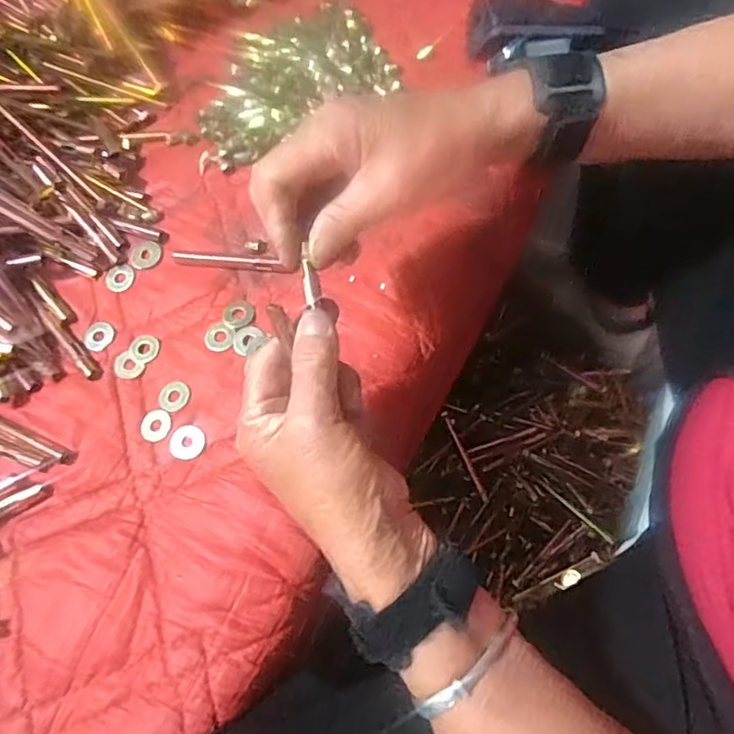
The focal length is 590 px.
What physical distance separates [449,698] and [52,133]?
0.48m

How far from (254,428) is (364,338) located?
123 millimetres

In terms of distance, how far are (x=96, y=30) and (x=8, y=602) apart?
1.460ft

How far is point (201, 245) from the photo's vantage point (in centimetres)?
44.3

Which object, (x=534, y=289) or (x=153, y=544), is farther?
(x=534, y=289)

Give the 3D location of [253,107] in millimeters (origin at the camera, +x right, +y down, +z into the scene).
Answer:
(-89, -203, 463)

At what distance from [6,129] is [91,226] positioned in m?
0.09

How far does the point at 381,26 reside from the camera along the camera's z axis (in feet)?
1.64

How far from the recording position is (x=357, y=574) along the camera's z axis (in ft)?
0.89

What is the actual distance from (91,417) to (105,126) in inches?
9.91

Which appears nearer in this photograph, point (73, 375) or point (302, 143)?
point (302, 143)

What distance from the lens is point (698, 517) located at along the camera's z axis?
343 mm

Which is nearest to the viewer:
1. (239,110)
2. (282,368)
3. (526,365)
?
(282,368)

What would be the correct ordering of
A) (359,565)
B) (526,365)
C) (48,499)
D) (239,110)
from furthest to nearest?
(526,365)
(239,110)
(48,499)
(359,565)

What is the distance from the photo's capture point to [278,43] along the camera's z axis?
48.7 cm

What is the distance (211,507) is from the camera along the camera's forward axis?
0.37 meters

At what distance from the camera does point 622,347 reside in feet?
2.56

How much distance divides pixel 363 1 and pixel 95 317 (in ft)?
1.15

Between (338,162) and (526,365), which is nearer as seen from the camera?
(338,162)

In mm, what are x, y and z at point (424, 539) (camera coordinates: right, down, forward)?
(29, 86, 293)

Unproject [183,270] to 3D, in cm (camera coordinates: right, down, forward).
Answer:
(-13.5, -7.1, 43.6)

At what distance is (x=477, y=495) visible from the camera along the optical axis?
0.65m

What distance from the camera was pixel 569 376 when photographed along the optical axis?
765mm
